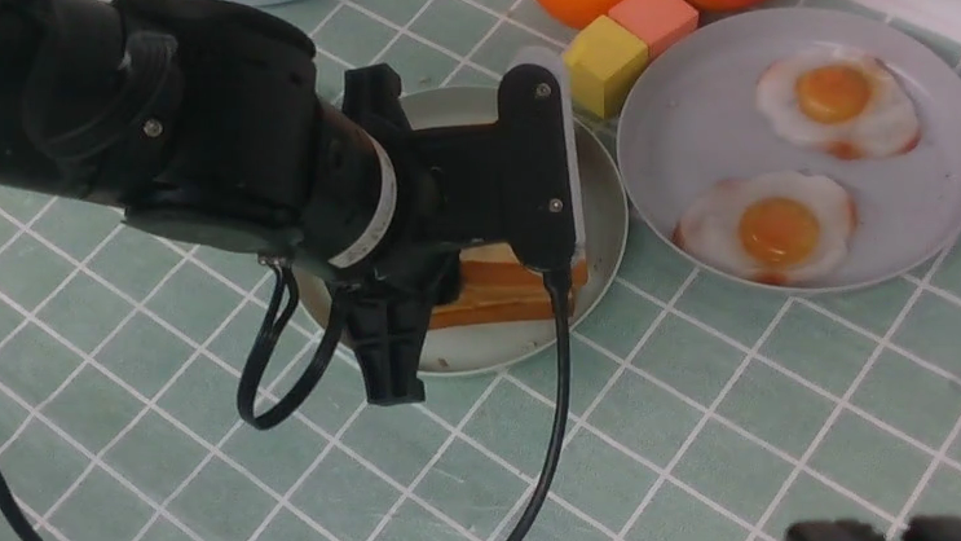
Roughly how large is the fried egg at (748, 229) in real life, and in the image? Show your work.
Real span ≈ 9.0 cm
Edges: (677, 229), (855, 229)
Apparent span = 855 - 677 = 178 px
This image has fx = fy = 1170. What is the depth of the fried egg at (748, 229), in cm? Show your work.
Depth = focal length * real span / apparent span = 1170 * 9.0 / 178 = 59.2 cm
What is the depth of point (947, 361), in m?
0.57
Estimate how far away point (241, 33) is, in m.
0.35
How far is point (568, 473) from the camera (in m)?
0.57
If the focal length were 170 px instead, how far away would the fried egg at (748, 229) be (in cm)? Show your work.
Depth = focal length * real span / apparent span = 170 * 9.0 / 178 = 8.6 cm
